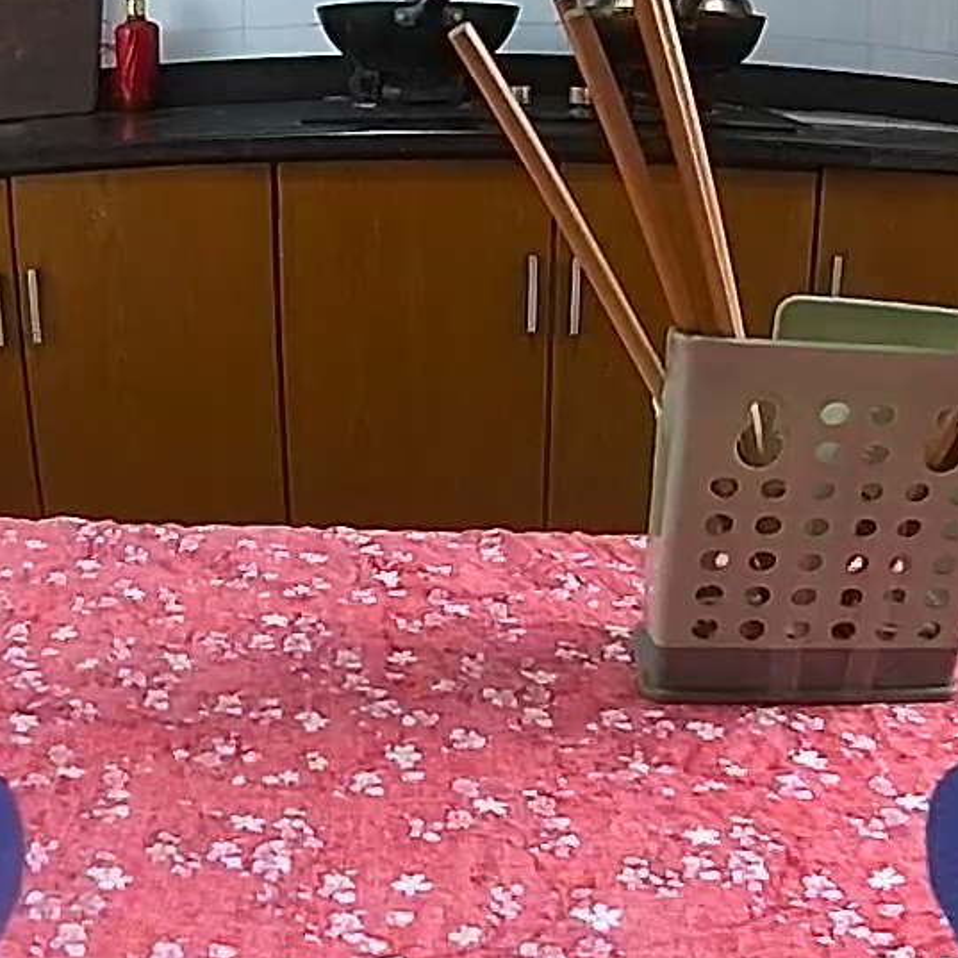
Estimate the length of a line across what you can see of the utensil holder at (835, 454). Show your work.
True size ≈ 15.2 cm
Edge pixels: (813, 699), (856, 300)
Size in pixels = √((856 - 813)² + (699 - 300)²) = 401 px
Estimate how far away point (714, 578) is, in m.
0.38
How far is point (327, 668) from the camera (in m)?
0.42
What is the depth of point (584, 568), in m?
0.50
